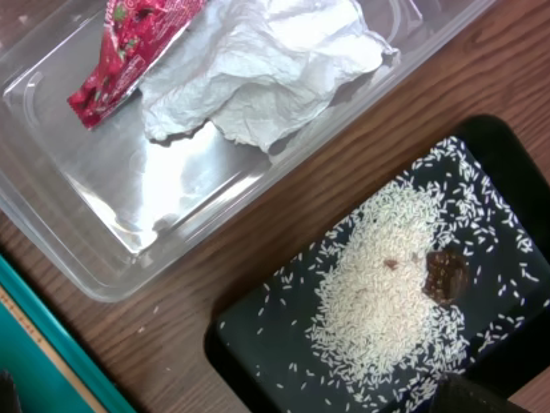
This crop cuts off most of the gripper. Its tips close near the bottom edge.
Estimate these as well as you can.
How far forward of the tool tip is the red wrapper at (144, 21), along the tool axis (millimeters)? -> The axial distance from the jaws to the red wrapper at (144, 21) is 246 millimeters.
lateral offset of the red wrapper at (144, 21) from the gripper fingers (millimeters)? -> To line the gripper up with the red wrapper at (144, 21), it needs to move 53 millimeters to the left.
